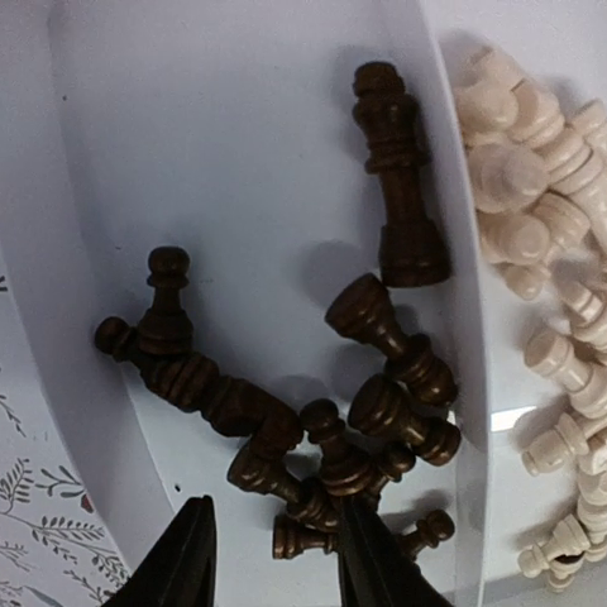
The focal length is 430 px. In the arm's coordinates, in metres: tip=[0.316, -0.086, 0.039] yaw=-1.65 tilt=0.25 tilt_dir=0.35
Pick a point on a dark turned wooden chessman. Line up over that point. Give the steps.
Dark turned wooden chessman: at (412, 256)
Going straight down, the gripper lands at: (285, 465)
Gap right in the image ≈ 0.029 m
Gap up in the image ≈ 0.059 m
Image right, in the arm's axes = (cos(yaw), sin(yaw)) = (cos(-1.65), sin(-1.65)) = (-0.079, -0.997)
Image up, in the arm's axes = (-sin(yaw), cos(yaw)) = (0.997, -0.079)
Move = gap right × image right + gap up × image up = 0.029 × (-0.079, -0.997) + 0.059 × (0.997, -0.079) = (0.057, -0.034) m
Goal = tip + move = (0.316, -0.086) + (0.057, -0.034) = (0.373, -0.120) m
Distance to move = √(0.057² + (-0.034)²) = 0.066 m
Lined up before moving (within 0.02 m)? 0.066 ≥ 0.02, so no
